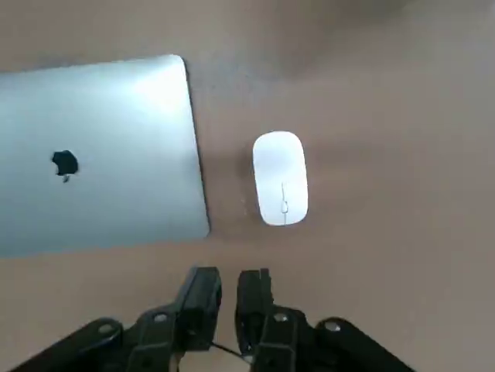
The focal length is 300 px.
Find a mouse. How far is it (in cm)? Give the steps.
Pixel: (280, 178)
Edges: (274, 131), (287, 225)
Apparent size = √((287 − 274)² + (225 − 131)²) = 95 px
True size ≈ 11.3 cm
Distance from the camera = focal length × true size ÷ apparent size = 300 × 11.3 ÷ 95 = 35.7 cm
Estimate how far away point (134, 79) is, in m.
0.324
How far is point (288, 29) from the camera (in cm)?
32.2
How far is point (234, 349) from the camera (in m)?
0.418
